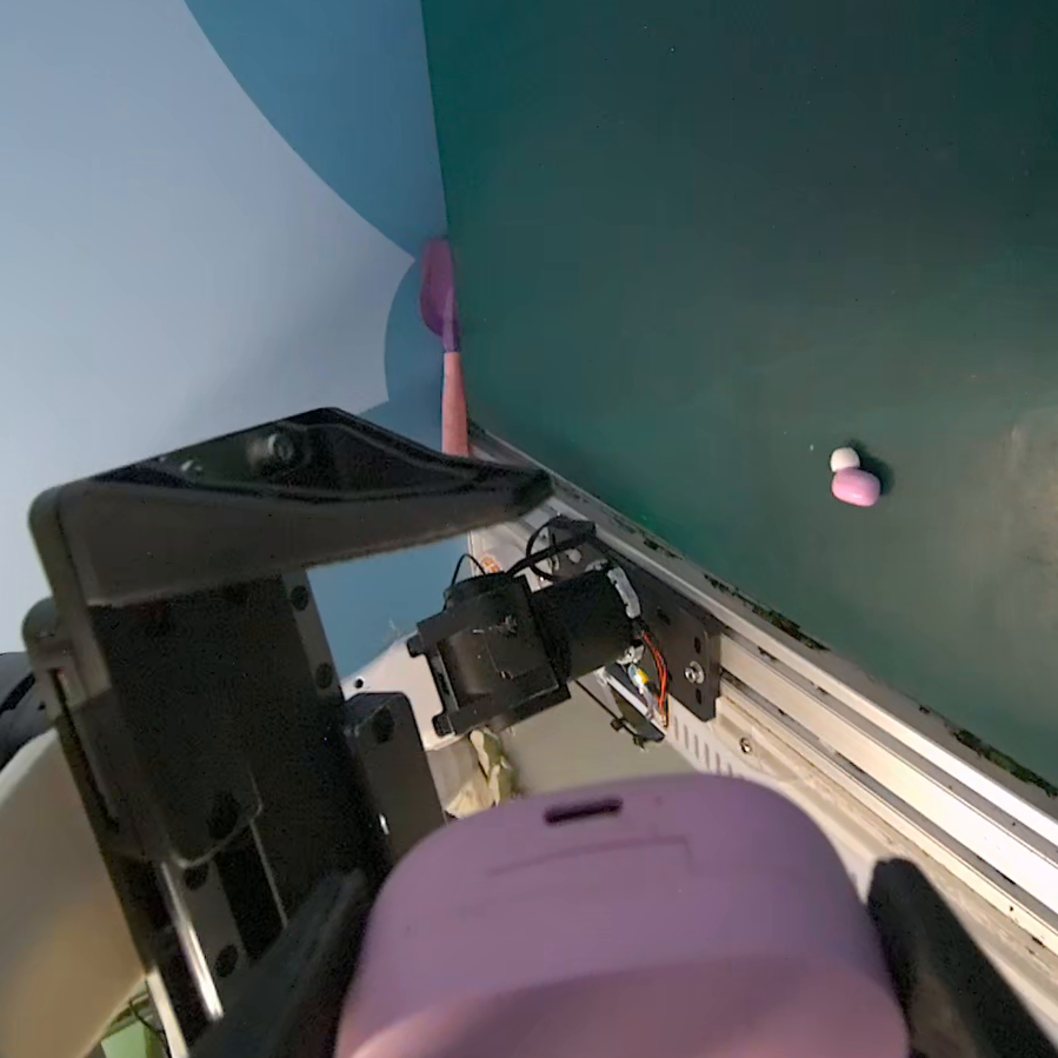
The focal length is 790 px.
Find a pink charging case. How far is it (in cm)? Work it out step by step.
Location: (624, 1019)
Endpoints: (340, 1035), (880, 957)
Apparent span = sqrt((880 - 340)^2 + (1035 - 957)^2) = 546 px
Actual span: about 5.2 cm
Distance from the camera = focal length * actual span / apparent span = 790 * 5.2 / 546 = 7.5 cm
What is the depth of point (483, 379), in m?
0.703
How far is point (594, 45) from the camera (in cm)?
45.9
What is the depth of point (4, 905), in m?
0.131
